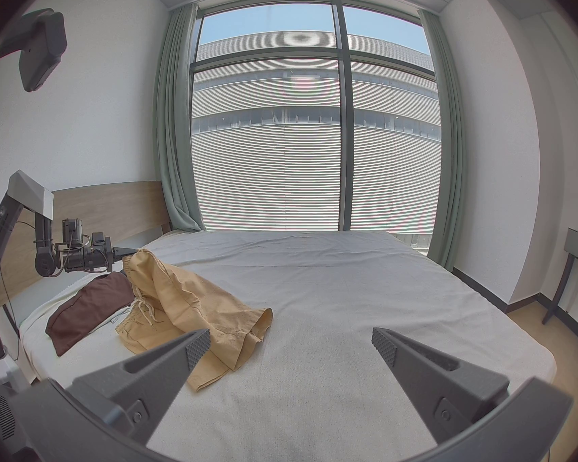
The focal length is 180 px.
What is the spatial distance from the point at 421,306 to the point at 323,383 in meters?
0.42

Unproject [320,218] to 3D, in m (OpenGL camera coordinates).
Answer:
(0.283, 0.114, -1.583)

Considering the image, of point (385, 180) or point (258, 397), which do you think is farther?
point (385, 180)

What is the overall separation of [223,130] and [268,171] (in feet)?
1.78

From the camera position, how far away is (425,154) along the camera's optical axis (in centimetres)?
129.5

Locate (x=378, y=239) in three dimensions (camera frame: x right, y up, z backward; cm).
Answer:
(65.2, -6.0, -119.8)

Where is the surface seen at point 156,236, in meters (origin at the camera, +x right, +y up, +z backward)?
(-1.196, -0.035, -1.357)

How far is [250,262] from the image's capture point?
0.85m

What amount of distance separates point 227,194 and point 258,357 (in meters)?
1.39

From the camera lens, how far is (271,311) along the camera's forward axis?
1.462ft

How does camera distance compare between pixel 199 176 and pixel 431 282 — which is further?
pixel 199 176

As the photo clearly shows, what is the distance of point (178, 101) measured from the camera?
3.777ft

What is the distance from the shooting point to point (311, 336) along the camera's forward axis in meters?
0.40

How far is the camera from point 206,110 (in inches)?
52.27

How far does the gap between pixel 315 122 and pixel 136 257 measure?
1566 millimetres

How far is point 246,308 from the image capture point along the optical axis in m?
0.44

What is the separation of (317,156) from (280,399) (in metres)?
1.57

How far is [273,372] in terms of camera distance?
30.1 centimetres

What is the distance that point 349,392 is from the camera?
243 millimetres

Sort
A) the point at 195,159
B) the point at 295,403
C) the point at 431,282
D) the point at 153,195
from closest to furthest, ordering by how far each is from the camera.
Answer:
the point at 295,403 → the point at 431,282 → the point at 153,195 → the point at 195,159

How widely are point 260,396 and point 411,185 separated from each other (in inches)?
69.78

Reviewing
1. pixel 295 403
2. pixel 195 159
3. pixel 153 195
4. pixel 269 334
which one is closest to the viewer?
pixel 295 403

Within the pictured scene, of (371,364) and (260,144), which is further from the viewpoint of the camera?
(260,144)
